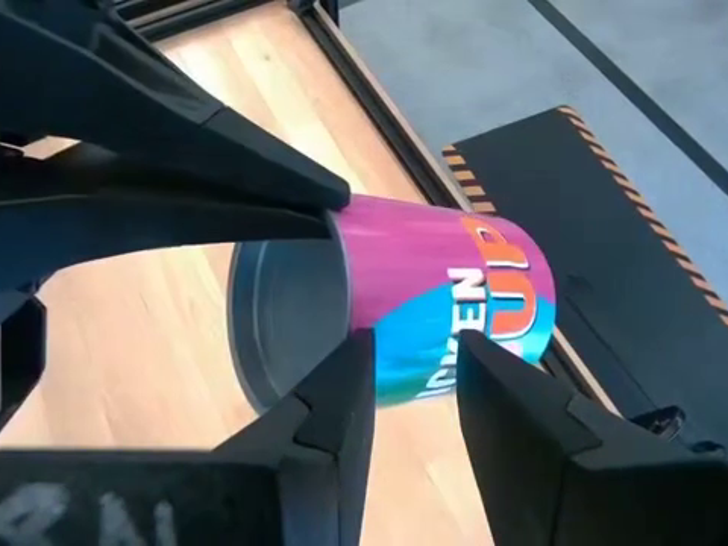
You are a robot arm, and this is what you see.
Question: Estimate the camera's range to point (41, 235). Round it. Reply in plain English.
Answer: From the lens, point (41, 235) is about 10 cm away.

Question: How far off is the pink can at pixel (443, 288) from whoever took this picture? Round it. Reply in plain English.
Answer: The pink can at pixel (443, 288) sits 12 cm from the camera.

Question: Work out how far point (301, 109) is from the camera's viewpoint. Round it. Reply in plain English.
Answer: The distance between the lens and point (301, 109) is 60 cm.

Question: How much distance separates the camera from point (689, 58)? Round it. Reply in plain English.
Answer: The camera sees point (689, 58) at a depth of 178 cm.

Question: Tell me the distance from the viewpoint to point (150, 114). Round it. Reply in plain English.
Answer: The distance from the camera to point (150, 114) is 9 cm.

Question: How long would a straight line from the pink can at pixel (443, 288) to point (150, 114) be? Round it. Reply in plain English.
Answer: The pink can at pixel (443, 288) and point (150, 114) are 8 cm apart.

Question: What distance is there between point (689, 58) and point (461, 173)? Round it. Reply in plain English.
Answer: The direct distance between point (689, 58) and point (461, 173) works out to 105 cm.

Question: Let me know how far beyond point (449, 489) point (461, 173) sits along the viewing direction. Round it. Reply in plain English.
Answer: Along the viewing axis, point (461, 173) lies beyond point (449, 489) by 111 cm.

